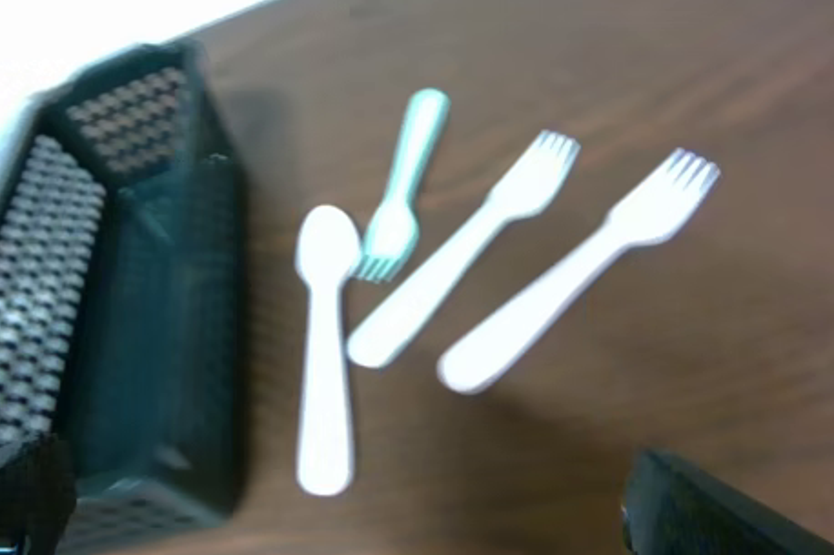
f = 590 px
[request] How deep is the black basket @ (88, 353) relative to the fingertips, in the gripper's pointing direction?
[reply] 22.7 cm
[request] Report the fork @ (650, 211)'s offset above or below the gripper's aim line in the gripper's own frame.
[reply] 2.1 cm down
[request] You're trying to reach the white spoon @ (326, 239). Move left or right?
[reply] left
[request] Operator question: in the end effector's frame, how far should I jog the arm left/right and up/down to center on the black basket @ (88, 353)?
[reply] 15.5 cm left and 12.0 cm down
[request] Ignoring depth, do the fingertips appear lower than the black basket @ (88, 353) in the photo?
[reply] yes
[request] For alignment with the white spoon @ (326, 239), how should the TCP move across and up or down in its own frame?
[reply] 1.2 cm left and 5.4 cm down
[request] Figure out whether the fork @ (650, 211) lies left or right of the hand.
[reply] right
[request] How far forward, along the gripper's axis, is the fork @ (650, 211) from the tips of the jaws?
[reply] 19.9 cm
